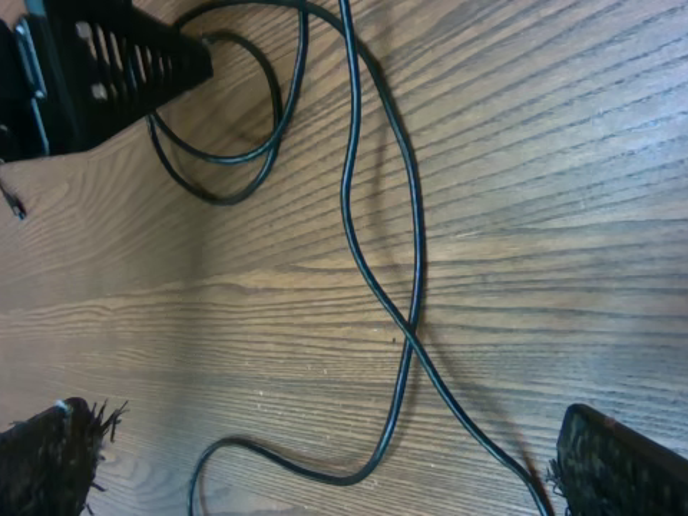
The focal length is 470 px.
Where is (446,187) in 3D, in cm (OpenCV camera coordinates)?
(4.9, -3.4, 22.3)

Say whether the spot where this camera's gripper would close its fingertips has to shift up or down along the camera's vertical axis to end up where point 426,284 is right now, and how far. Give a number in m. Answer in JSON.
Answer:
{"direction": "up", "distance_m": 0.021}

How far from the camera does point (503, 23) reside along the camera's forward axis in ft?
0.651

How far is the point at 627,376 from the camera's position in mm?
188

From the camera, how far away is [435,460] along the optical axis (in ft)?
0.810

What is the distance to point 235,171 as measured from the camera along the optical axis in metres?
0.310

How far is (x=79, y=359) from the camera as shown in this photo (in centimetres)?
49.4

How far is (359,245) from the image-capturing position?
0.257 m

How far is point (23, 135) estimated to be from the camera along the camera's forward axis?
0.553 ft

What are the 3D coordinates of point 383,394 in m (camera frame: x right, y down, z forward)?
(0.022, 0.077, 0.261)

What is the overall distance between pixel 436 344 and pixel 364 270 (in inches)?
2.12

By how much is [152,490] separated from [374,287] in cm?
34.0

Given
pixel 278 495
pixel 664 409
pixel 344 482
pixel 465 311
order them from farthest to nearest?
pixel 278 495 > pixel 344 482 > pixel 465 311 > pixel 664 409

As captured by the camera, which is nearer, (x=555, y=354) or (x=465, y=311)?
(x=555, y=354)

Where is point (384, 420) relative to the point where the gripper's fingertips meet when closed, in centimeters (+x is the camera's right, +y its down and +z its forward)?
(2.5, 5.7, 16.8)

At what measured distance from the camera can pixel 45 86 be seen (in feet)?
0.516

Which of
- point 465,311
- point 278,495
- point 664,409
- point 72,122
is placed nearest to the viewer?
point 72,122

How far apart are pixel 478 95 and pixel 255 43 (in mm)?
149

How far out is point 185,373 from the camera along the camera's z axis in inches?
14.81

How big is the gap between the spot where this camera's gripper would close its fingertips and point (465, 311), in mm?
145

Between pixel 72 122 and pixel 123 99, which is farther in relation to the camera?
pixel 123 99

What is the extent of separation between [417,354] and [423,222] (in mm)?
67

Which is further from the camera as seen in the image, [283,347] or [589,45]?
[283,347]

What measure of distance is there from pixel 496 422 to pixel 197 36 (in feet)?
0.996

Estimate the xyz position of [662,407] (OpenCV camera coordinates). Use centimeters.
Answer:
(12.4, 5.8, 18.2)

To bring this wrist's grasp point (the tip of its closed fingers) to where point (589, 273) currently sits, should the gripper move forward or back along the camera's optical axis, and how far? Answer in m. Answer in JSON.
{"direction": "forward", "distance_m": 0.096}

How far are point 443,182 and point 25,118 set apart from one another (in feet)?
0.575
